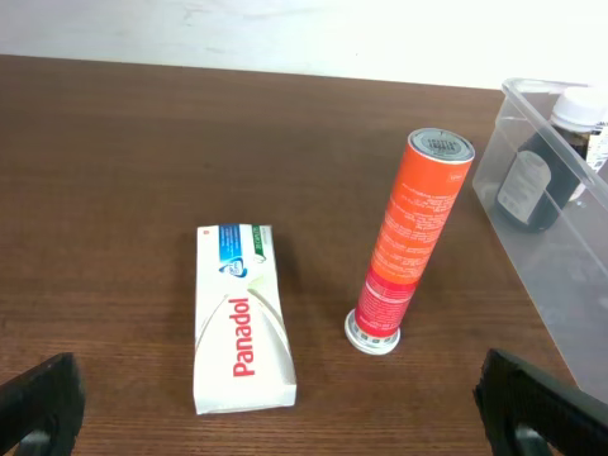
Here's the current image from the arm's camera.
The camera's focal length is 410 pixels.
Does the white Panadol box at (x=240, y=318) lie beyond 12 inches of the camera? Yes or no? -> no
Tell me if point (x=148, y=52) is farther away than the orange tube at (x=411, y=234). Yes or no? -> yes
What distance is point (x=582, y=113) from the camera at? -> 13.2 inches
